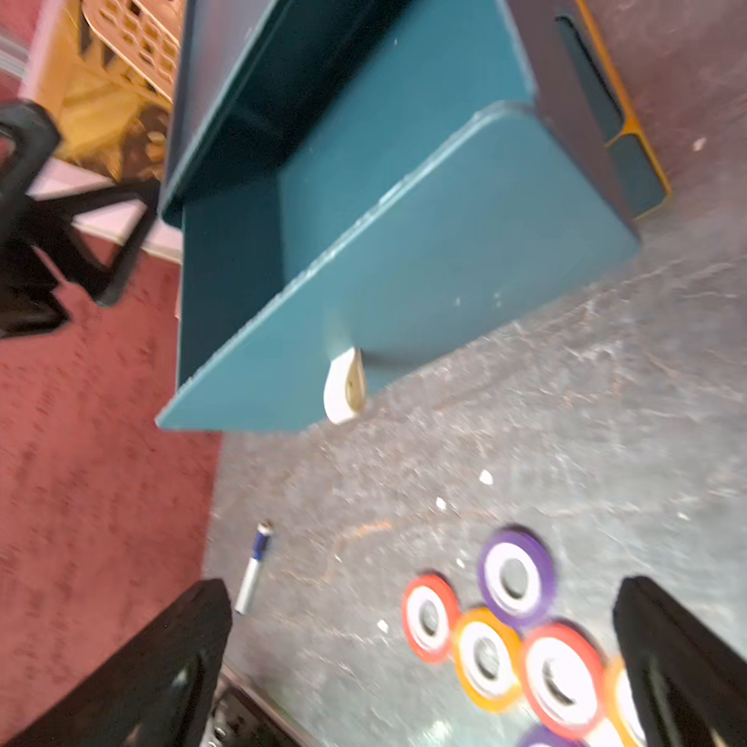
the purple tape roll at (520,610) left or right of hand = right
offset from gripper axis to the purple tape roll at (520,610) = right 0.066 m, down 0.165 m
